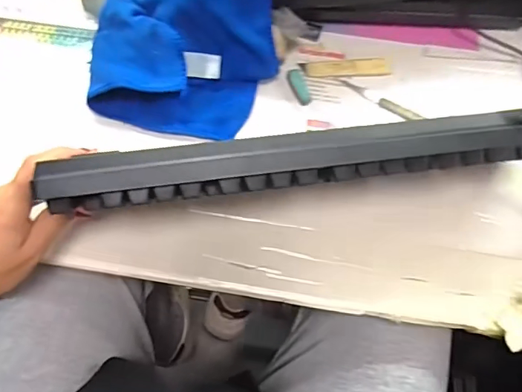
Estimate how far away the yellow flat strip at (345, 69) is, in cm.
51.8
